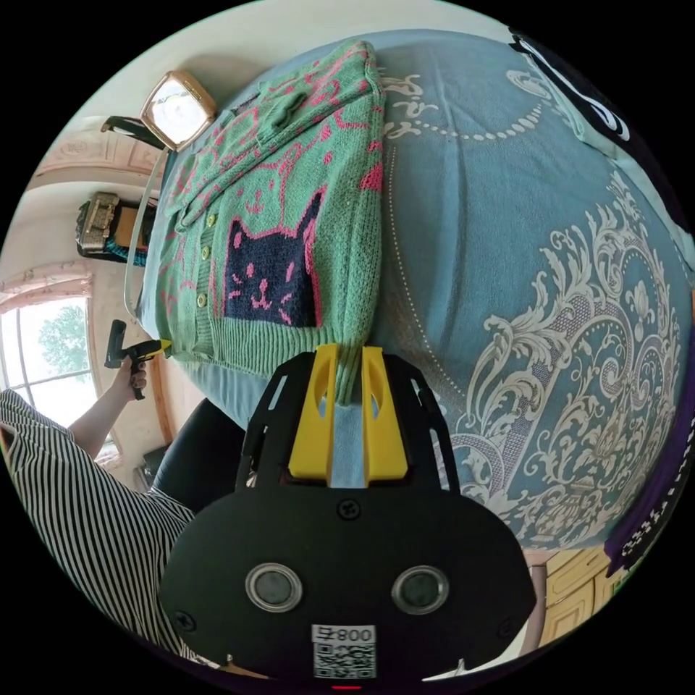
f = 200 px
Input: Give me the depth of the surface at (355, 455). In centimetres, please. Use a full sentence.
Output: The surface at (355, 455) appears at a camera distance of 23.9 centimetres.
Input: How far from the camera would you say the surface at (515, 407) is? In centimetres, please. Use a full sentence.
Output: From where the picture was taken, the surface at (515, 407) is about 15.6 centimetres away.
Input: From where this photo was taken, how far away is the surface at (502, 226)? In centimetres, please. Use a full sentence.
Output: In this image, the depth of the surface at (502, 226) is roughly 14.0 centimetres.
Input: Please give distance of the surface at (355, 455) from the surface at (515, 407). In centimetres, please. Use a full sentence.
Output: distance from the surface at (355, 455) to the surface at (515, 407) is roughly 19.3 centimetres
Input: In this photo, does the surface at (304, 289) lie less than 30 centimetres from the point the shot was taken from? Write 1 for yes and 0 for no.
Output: 1
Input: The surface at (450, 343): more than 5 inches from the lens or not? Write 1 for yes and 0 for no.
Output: 1
